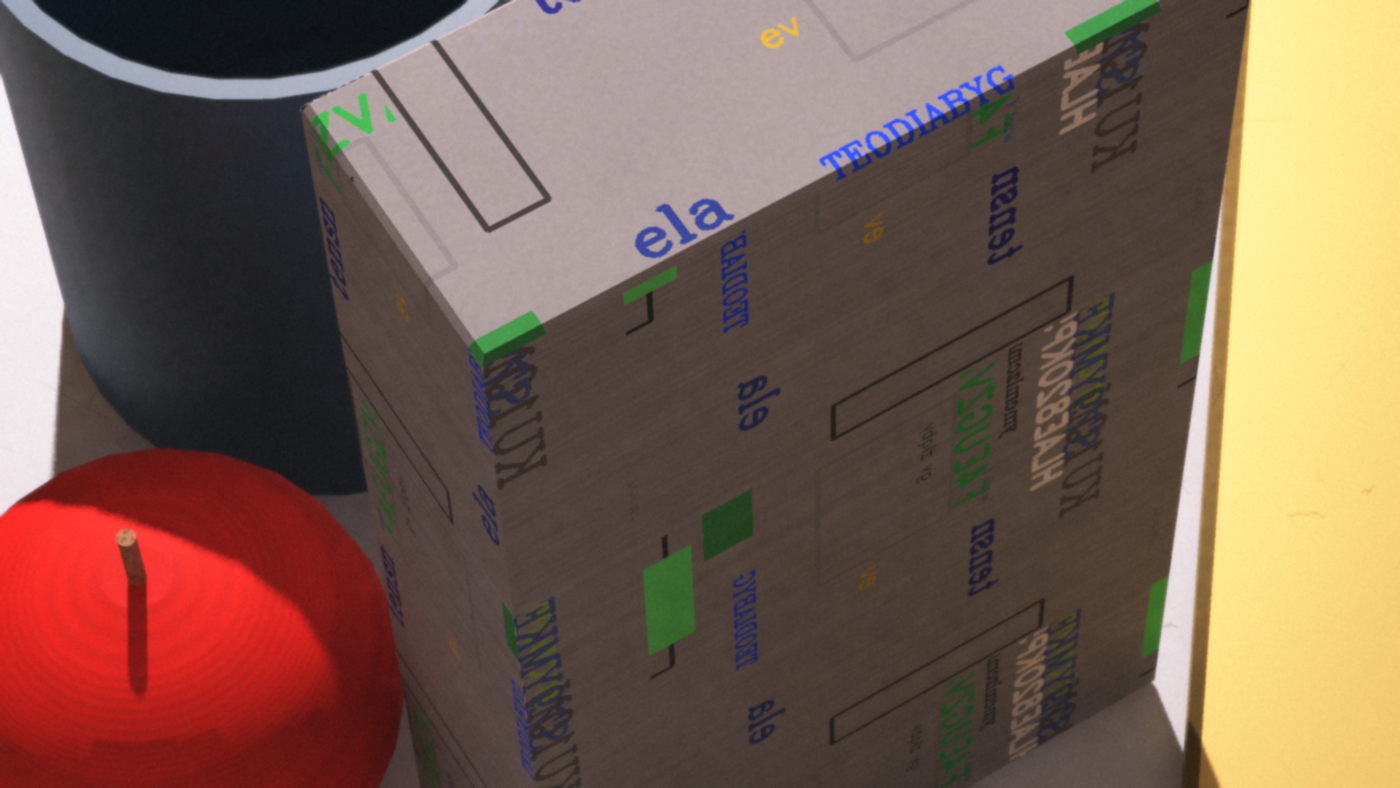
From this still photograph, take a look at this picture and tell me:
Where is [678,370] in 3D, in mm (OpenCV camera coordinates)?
(-2, -3, 460)

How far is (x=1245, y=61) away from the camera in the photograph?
2.111ft

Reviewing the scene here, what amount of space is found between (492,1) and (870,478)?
85mm

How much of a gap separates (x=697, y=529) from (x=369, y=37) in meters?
0.187

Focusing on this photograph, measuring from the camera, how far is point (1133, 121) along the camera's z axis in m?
0.474

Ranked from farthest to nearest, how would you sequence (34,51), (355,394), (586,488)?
(34,51)
(355,394)
(586,488)

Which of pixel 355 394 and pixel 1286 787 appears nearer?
pixel 355 394

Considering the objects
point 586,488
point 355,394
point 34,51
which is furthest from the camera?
point 34,51

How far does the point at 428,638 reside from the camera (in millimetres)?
534

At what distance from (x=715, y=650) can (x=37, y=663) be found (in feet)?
0.297

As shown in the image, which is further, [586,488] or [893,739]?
[893,739]

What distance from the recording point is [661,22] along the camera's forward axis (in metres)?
0.459

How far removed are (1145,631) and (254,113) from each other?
142 mm

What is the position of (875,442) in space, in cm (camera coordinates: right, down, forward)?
(2.0, 0.6, 49.8)

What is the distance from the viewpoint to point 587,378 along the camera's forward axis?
451mm

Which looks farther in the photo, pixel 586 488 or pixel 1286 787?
pixel 1286 787

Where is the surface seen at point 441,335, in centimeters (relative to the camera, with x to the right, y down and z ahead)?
(-2.7, -0.6, 44.7)

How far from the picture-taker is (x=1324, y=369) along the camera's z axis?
2.015 feet

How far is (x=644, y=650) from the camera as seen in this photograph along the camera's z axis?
50.6 centimetres

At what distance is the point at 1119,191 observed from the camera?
1.590 feet

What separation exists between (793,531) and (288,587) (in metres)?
0.080

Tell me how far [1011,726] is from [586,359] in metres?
0.156

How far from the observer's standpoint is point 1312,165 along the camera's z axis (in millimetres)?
633
